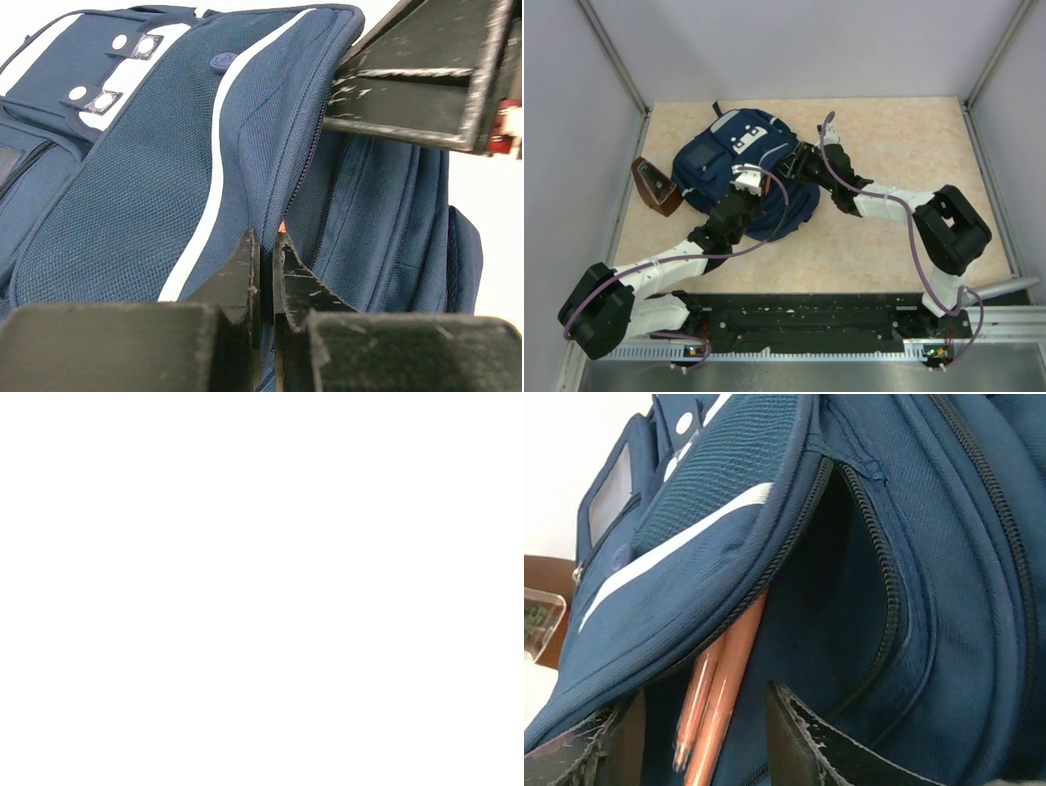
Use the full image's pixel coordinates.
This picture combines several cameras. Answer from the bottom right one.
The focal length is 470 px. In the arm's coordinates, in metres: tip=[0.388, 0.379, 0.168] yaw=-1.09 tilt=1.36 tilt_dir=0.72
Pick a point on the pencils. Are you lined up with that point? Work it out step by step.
Pencils: pixel (719, 699)
Spot straight below the gripper: (706, 690)
Gap right in the image ≈ -0.014 m, ignoring height (the point only appears right of the landing spot because of the viewpoint)
Gap up in the image ≈ 0.003 m
Image right, in the arm's axes = (cos(yaw), sin(yaw)) = (cos(-1.09), sin(-1.09)) = (0.462, -0.887)
Image up, in the arm's axes = (-sin(yaw), cos(yaw)) = (0.887, 0.462)
Move = gap right × image right + gap up × image up = -0.014 × (0.462, -0.887) + 0.003 × (0.887, 0.462) = (-0.004, 0.014) m
Target = tip + move = (0.388, 0.379) + (-0.004, 0.014) = (0.384, 0.393) m
Distance to move = √((-0.004)² + 0.014²) = 0.015 m
Lined up (within 0.02 m)? 0.015 < 0.02, so yes
